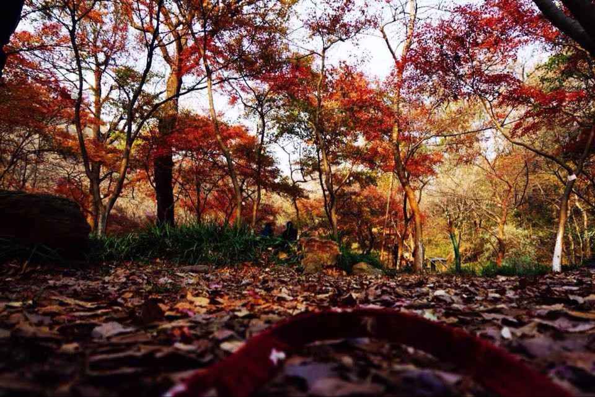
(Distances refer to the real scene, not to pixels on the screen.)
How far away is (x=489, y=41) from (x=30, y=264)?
411 inches

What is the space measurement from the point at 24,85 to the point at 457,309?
1257 cm

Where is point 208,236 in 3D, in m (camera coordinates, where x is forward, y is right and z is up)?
(5.99, -1.76, -0.76)

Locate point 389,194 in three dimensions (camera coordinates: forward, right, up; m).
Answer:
(15.59, 4.75, 0.22)

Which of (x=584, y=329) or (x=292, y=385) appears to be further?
(x=584, y=329)

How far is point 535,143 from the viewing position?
1374cm

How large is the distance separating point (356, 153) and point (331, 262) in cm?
696

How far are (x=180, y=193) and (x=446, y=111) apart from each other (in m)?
13.4

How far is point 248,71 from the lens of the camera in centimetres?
888

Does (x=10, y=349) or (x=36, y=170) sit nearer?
(x=10, y=349)

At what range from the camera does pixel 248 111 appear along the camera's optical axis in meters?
12.1

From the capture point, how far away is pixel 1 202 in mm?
3873

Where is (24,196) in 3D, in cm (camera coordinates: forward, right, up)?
(418, -378, 3)

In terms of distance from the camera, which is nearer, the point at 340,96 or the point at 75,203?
the point at 75,203

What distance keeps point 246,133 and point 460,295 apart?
1146 centimetres

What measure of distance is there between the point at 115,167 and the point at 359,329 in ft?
45.0

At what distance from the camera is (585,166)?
1117 centimetres

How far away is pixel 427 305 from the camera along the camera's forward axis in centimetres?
190

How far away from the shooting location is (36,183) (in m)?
16.6

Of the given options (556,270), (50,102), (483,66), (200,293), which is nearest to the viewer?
(200,293)

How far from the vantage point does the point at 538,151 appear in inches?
296

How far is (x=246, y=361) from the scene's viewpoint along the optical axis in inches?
28.1

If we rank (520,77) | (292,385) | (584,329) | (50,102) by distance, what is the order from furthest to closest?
1. (520,77)
2. (50,102)
3. (584,329)
4. (292,385)
